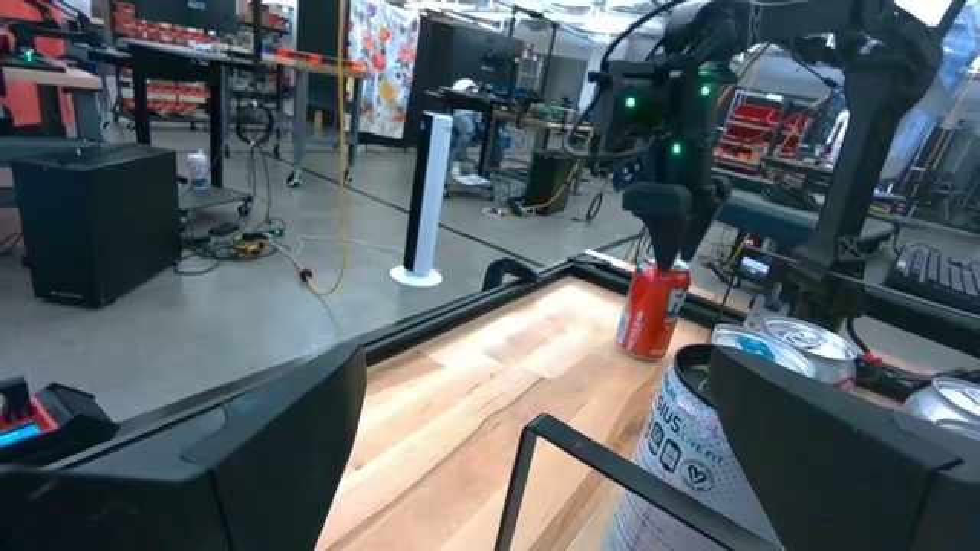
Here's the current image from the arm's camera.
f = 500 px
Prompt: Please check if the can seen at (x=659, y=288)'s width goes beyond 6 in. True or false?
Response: false

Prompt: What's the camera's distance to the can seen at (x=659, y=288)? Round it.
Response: About 59 cm from the camera.

